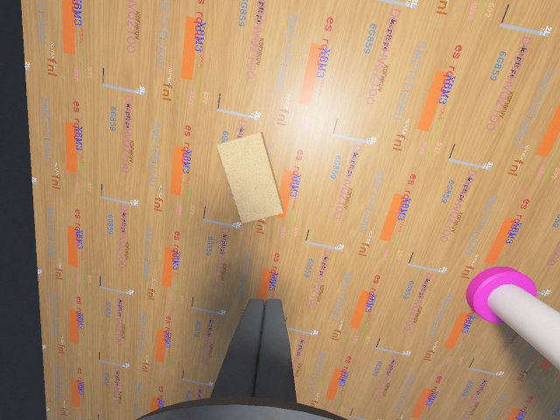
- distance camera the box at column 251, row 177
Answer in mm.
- ~345mm
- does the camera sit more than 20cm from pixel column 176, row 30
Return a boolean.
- true
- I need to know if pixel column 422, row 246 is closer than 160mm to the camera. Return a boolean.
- false
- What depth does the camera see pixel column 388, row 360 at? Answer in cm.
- ~44cm
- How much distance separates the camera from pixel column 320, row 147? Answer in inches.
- ~14in
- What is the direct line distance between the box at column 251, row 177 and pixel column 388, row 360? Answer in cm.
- ~40cm
